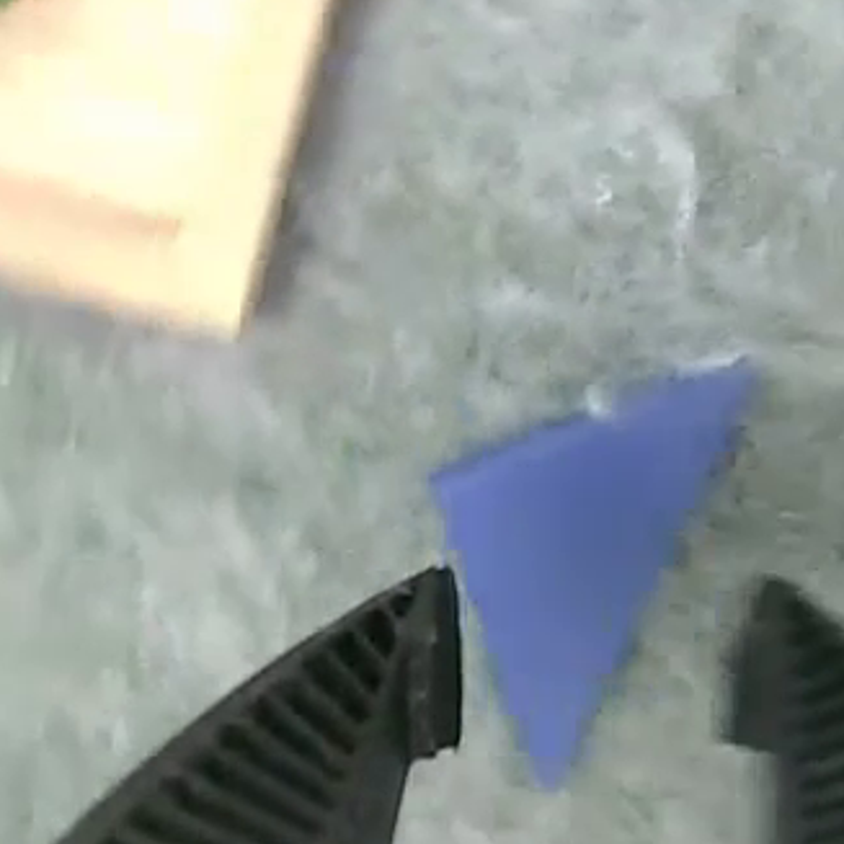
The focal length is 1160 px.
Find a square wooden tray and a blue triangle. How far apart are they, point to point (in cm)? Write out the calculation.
Square wooden tray: pixel (83, 148), depth ≈ 15.2 cm
Blue triangle: pixel (566, 517), depth ≈ 16.0 cm
Difference across the image ≈ 8.0 cm
Depth difference = 16.0 − 15.2 = 0.8 cm
Straight-line distance = √(difference across the image² + depth difference²) = √(8.0² + 0.8²) = 8.0 cm
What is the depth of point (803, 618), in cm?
12.2
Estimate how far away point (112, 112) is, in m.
0.152
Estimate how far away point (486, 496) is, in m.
0.158
